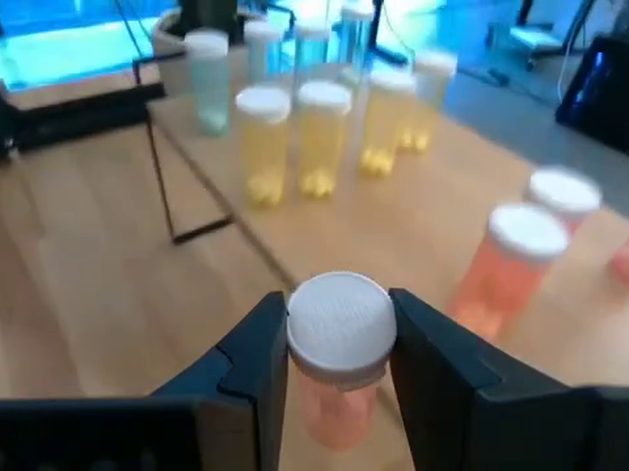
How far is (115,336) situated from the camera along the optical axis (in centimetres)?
33.4

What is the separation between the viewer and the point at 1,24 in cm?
274.3

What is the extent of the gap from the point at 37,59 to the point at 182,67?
281.8 centimetres

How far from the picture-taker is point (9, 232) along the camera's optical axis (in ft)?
1.328

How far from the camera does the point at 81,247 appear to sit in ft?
1.310

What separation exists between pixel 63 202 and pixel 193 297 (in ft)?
0.657

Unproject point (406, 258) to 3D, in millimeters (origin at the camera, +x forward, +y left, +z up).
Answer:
(221, -48, -12)

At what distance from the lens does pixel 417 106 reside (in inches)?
10.92

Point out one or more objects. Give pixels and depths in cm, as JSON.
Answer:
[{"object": "pink bottle", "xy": [338, 353], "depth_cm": 8.9}]

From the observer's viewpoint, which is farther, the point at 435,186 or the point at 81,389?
the point at 81,389

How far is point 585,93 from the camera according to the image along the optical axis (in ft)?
7.688

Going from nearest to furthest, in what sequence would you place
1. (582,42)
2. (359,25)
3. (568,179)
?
(568,179), (359,25), (582,42)

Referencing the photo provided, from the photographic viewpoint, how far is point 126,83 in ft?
2.124

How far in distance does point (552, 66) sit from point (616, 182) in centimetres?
136.5

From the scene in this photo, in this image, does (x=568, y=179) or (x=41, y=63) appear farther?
(x=41, y=63)

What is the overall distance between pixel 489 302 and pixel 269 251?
105 millimetres

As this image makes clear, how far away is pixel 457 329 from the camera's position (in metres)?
0.083

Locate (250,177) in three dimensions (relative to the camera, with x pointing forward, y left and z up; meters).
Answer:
(0.231, 0.035, 0.032)
